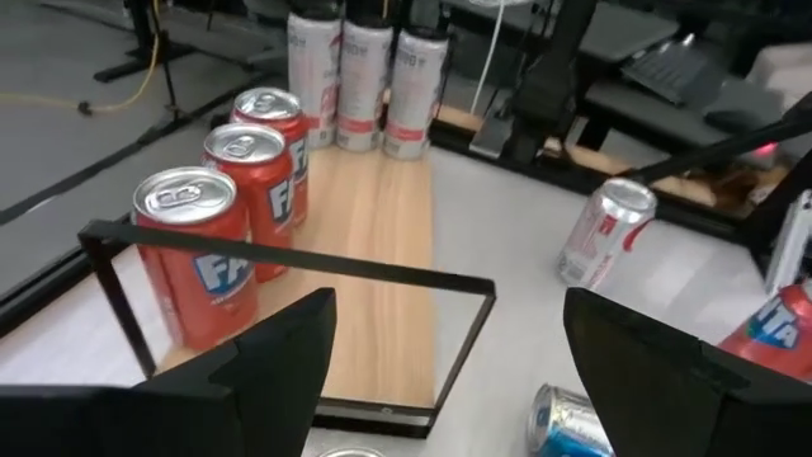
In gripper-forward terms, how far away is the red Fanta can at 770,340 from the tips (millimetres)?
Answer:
About 217 mm.
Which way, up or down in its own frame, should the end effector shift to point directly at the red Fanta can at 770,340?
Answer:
Down.
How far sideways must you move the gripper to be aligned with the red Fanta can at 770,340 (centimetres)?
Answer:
31.5 cm right.
